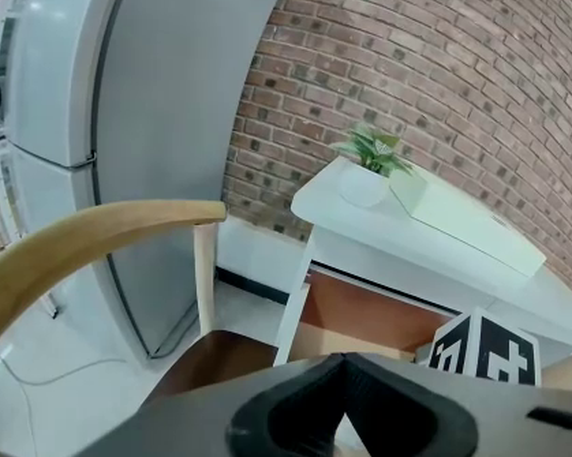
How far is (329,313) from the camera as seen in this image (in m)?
0.333

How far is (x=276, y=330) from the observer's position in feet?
2.943

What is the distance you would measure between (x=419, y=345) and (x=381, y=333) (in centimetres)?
9.6

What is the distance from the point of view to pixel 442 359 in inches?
3.90

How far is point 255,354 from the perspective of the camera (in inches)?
14.01

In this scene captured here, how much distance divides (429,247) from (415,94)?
669 mm

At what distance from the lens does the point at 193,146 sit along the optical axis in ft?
1.918

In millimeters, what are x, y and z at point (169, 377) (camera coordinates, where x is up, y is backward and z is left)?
(-237, -291, 210)

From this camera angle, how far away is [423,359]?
128 millimetres

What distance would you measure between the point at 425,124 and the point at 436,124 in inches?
1.62

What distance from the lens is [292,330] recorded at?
0.784 feet

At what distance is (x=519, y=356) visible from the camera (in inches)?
2.42

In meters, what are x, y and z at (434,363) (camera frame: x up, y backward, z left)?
(-0.101, -0.106, -0.106)

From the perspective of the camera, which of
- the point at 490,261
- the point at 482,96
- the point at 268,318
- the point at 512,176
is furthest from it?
the point at 268,318

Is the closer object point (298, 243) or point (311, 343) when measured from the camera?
point (311, 343)

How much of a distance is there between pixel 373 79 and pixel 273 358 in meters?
0.847

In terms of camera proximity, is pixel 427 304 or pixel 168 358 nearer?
pixel 427 304

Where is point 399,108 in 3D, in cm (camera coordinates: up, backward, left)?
(42.8, -59.4, -36.0)

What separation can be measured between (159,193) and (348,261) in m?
0.505

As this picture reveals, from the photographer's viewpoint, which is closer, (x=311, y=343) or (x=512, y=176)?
(x=311, y=343)

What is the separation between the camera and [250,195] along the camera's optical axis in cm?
89.8

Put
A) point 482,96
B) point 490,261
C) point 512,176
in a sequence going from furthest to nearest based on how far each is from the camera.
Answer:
point 512,176
point 482,96
point 490,261

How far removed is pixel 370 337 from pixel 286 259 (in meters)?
0.619
